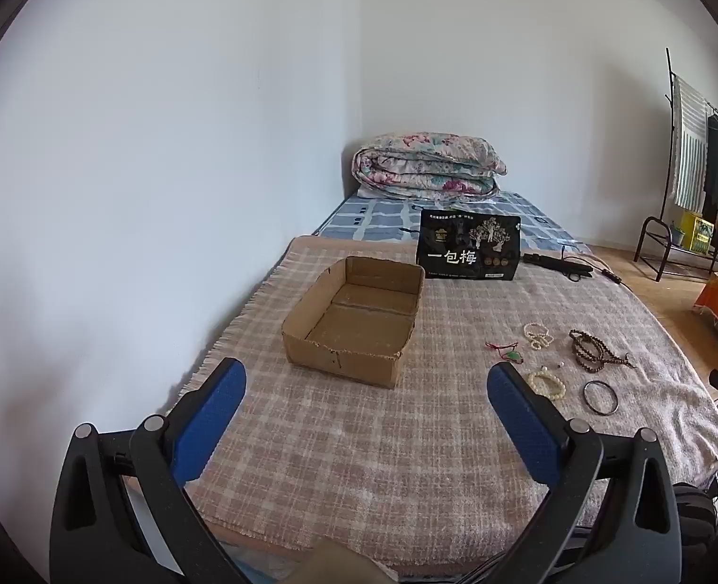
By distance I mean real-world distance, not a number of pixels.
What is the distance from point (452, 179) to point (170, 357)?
133.4cm

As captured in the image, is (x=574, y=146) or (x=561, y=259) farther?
(x=574, y=146)

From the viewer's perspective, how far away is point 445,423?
324mm

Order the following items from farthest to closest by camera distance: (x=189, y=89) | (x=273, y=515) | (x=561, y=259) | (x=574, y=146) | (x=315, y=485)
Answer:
(x=574, y=146) > (x=561, y=259) > (x=189, y=89) > (x=315, y=485) > (x=273, y=515)

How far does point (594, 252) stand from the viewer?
1.576 meters

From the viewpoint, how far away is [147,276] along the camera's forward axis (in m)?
0.314

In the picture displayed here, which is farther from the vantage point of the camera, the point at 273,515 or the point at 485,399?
the point at 485,399

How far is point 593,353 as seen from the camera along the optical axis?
15.01 inches

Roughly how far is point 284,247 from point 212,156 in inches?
14.71

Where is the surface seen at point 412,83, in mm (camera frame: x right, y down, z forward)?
(321, -1255, 1407)

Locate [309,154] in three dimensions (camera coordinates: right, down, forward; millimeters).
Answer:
(-163, -443, 858)

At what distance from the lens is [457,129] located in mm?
1515

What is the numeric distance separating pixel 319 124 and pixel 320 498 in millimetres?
1052

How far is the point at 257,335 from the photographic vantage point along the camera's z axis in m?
0.470

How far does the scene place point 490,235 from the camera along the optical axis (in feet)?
1.938

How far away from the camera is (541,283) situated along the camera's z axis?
59.9 cm

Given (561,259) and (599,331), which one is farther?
(561,259)

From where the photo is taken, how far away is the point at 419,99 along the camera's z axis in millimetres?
1455

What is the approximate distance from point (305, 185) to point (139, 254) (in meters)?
0.647

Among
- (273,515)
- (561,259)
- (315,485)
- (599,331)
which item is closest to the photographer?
(273,515)

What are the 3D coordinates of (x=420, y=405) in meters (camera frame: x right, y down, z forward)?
(0.079, 0.148, 0.352)

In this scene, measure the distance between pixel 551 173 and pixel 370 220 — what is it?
56.01 inches

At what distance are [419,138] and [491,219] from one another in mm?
840
